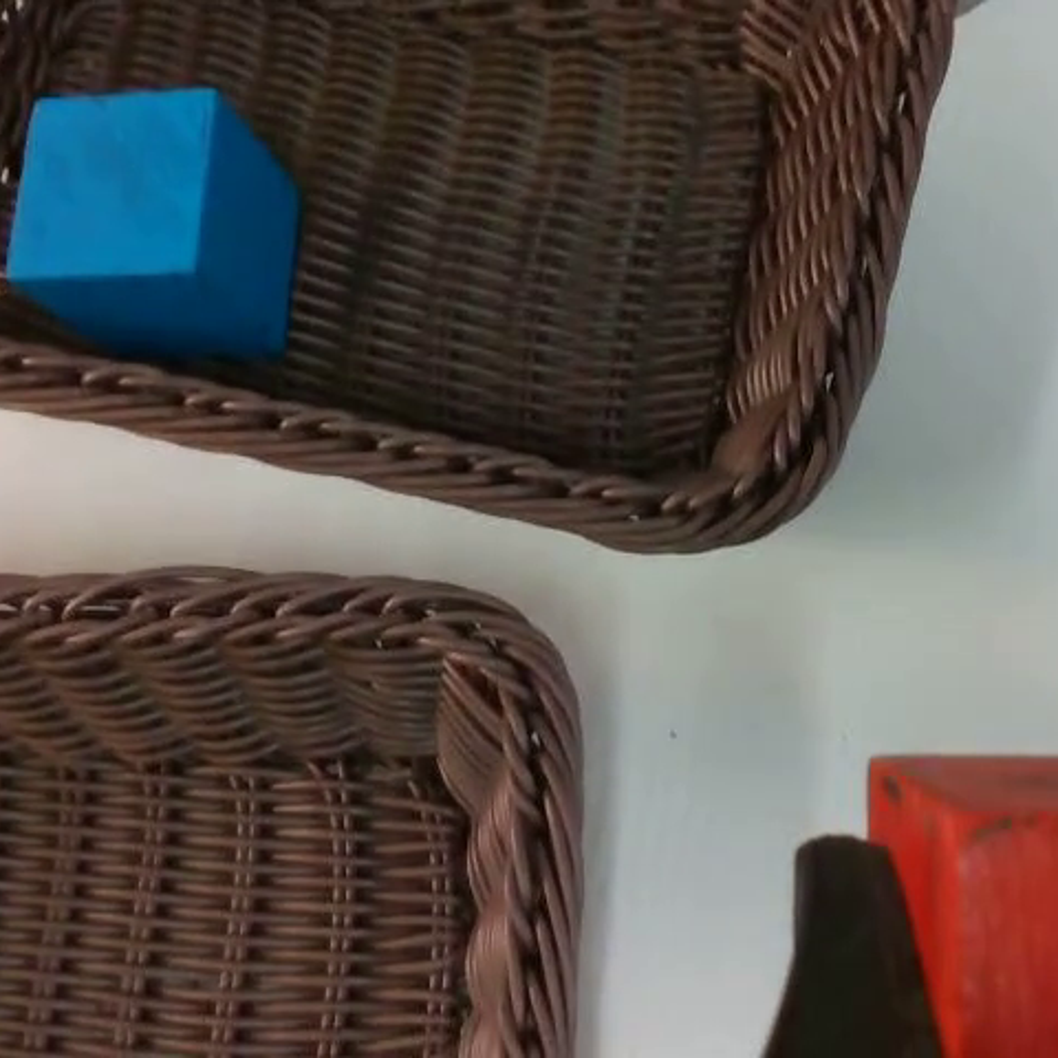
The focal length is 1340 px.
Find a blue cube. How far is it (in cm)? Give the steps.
Position in the image: (153, 241)
Opposite edges: (14, 222), (296, 222)
Span in pixels = 296 − 14 = 282 px
Actual span ≈ 7.0 cm
Depth = focal length × actual span / span in pixels = 1340 × 7.0 / 282 = 33.3 cm
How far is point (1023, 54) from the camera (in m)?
0.391
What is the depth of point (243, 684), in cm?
30.9
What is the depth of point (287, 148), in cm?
38.9
